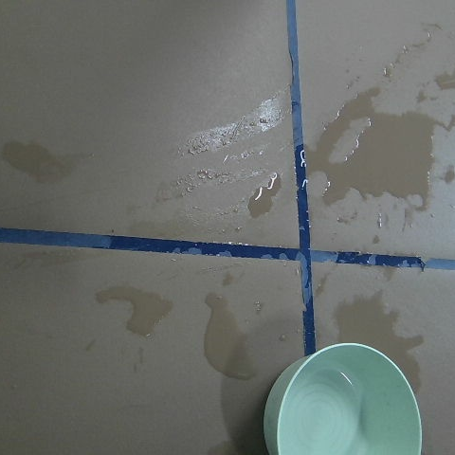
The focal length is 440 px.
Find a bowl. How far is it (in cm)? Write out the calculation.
Position in the image: (343, 400)
Opposite edges: (267, 399), (414, 399)
Span in the image = 414 - 267 = 147 px
Real span ~ 11.2 cm
Depth = focal length * real span / span in the image = 440 * 11.2 / 147 = 33.5 cm
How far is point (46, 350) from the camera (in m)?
0.288
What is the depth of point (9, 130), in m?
0.310
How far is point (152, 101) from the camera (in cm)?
35.3
